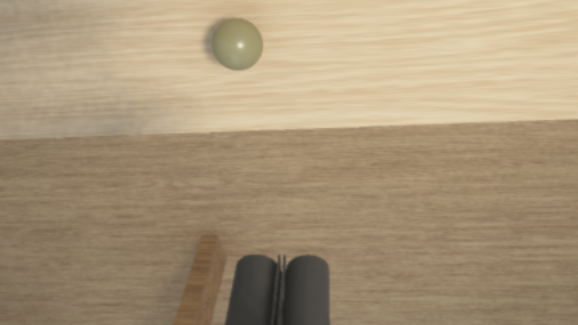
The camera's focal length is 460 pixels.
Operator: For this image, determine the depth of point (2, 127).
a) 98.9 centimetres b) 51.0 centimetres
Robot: b
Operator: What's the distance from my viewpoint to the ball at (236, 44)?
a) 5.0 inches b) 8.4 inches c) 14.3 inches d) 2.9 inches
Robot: c
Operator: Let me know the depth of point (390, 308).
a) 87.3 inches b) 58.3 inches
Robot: a
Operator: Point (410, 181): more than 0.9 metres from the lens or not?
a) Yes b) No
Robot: a
